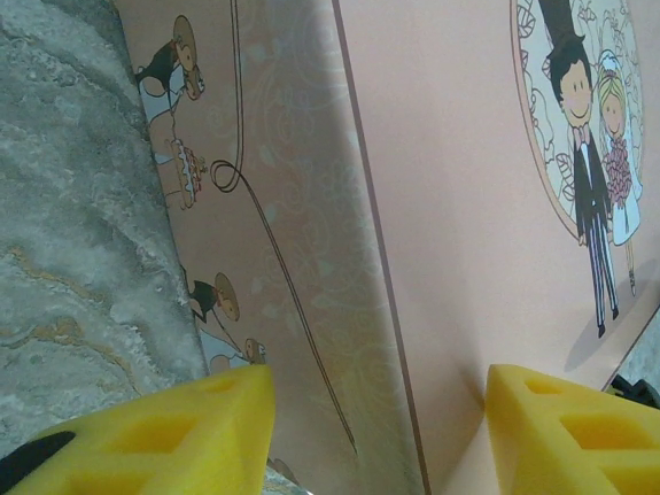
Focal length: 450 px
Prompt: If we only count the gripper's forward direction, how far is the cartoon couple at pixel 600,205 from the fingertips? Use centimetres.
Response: Around 7.5 centimetres.

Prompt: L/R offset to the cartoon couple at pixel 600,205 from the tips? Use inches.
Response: 3.0 inches to the right.

